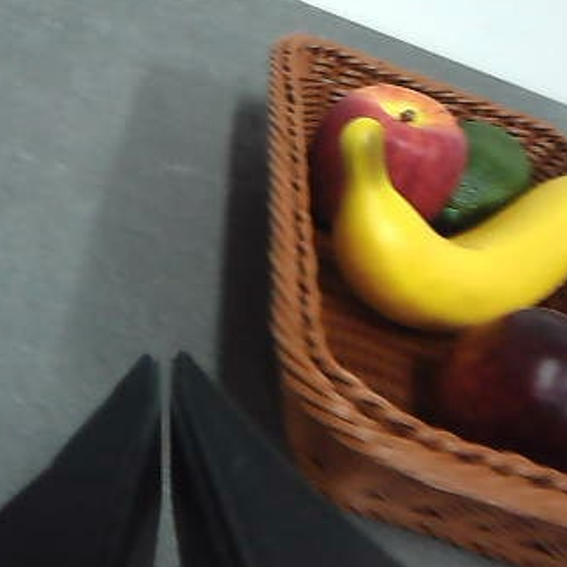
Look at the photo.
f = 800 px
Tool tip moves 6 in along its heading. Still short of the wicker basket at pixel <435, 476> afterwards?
no

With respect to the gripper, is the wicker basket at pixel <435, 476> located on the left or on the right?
right

